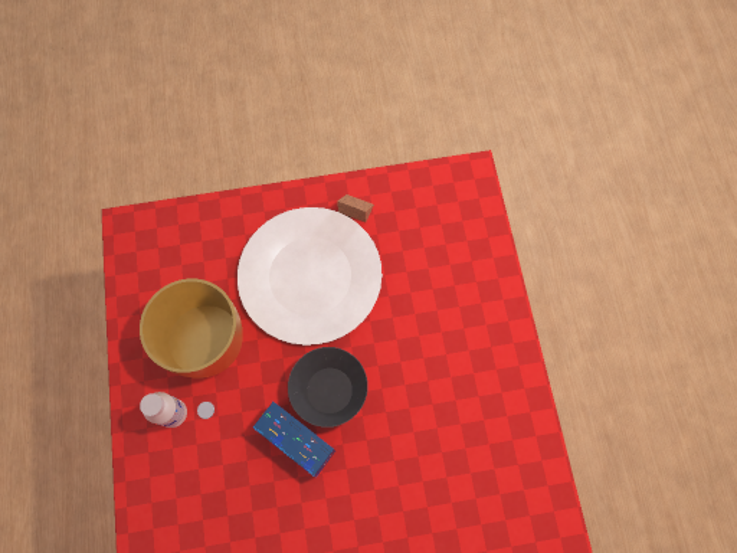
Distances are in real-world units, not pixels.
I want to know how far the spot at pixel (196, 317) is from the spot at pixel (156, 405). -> 18.1 centimetres
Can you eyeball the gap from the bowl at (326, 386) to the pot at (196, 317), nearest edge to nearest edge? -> 8.8 centimetres
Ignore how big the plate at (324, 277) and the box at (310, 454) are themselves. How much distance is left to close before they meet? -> 9.6 centimetres
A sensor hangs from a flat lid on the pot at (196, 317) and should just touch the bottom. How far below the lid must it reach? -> 9.9 centimetres
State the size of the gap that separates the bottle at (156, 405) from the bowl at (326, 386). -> 16.0 centimetres
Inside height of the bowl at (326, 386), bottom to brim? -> 4.4 centimetres
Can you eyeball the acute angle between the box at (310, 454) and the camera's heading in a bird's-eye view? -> 53°
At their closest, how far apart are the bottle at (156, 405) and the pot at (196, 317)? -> 3.0 centimetres
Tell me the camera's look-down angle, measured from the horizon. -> 72°
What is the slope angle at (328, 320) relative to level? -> 15°
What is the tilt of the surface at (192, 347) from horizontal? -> 0°
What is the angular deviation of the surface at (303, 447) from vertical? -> 90°
